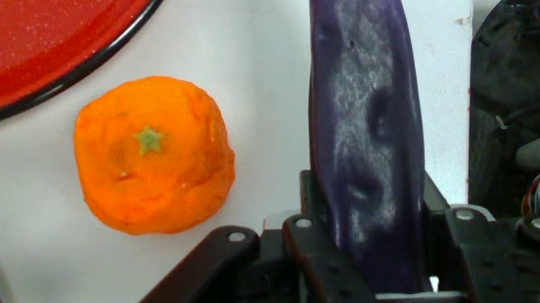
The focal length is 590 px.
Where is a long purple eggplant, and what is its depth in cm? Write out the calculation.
Position in the image: (364, 108)
Endpoints: (310, 98), (417, 93)
Apparent size = sqrt((417 - 310)**2 + (98 - 93)**2) = 107 px
True size ~ 3.2 cm
Distance = focal length * true size / apparent size = 590 * 3.2 / 107 = 17.6 cm
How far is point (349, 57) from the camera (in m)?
0.18
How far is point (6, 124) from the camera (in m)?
0.25
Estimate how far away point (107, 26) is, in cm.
23.6
